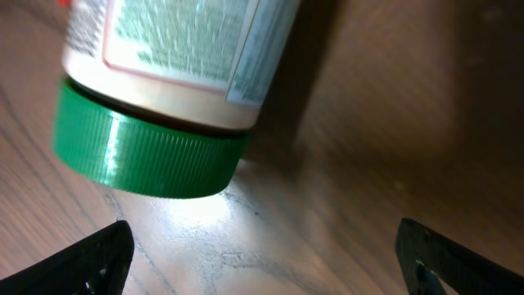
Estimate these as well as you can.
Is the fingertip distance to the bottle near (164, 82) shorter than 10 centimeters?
Yep

